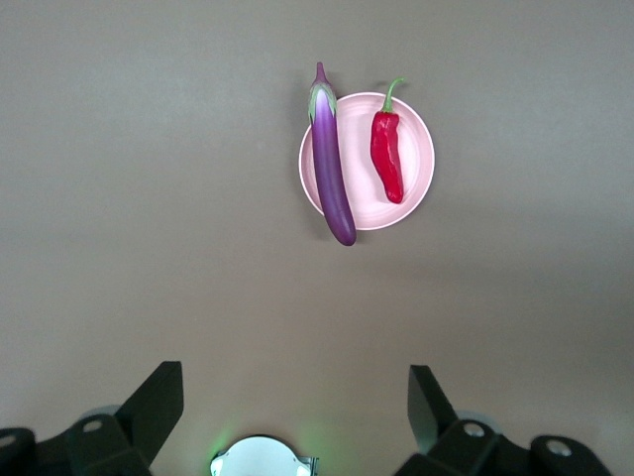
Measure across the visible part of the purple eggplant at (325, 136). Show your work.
Real size ≈ 22.9 cm
Edge pixels: (316, 76), (341, 242)
Apparent size = √((341 - 316)² + (242 - 76)²) = 168 px
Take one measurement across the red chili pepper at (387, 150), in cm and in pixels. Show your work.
Real size ≈ 14.4 cm
Edge pixels: (387, 94), (387, 195)
Apparent size = 195 - 94 = 101 px
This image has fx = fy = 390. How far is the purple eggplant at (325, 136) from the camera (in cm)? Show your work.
Depth = focal length × real size / apparent size = 390 × 22.9 / 168 = 53.2 cm
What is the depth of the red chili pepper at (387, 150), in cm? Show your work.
Depth = focal length × real size / apparent size = 390 × 14.4 / 101 = 55.6 cm
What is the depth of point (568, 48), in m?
0.542
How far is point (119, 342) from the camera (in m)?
0.674
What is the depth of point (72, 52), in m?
0.557
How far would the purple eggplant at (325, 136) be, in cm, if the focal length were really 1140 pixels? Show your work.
Depth = focal length × real size / apparent size = 1140 × 22.9 / 168 = 155.4 cm
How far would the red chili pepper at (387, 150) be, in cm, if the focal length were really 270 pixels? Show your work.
Depth = focal length × real size / apparent size = 270 × 14.4 / 101 = 38.5 cm
